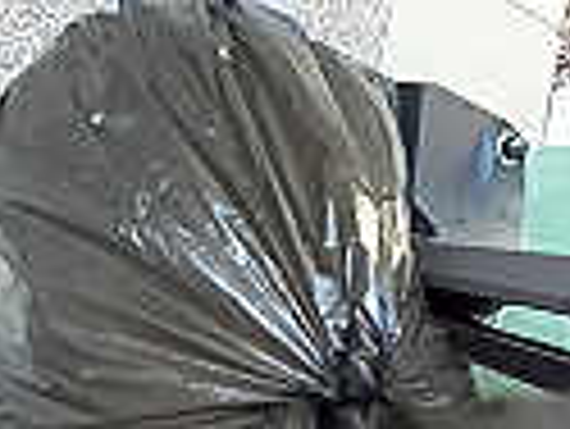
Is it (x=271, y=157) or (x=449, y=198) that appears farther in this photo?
(x=449, y=198)

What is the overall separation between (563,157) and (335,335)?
953 millimetres

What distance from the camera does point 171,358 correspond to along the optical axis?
12.2 centimetres

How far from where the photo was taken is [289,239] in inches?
5.03

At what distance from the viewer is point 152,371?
0.404 feet

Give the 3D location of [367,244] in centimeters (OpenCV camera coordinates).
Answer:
(2.6, 0.9, 13.3)

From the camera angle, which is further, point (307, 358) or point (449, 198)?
point (449, 198)

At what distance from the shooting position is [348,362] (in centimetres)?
12.2

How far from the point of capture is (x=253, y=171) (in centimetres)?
13.7

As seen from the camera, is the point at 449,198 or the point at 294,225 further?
the point at 449,198

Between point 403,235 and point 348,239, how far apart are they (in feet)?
0.09

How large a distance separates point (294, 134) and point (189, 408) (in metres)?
0.09

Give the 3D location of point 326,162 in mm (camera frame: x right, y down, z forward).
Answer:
(14, -18, 140)

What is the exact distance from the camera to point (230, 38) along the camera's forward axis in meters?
0.17

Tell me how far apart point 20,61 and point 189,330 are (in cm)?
71.8

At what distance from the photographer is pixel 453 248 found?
0.19 m

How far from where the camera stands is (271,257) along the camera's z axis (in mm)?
125

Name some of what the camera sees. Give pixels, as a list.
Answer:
- shiny black plastic trash bag (171, 230)
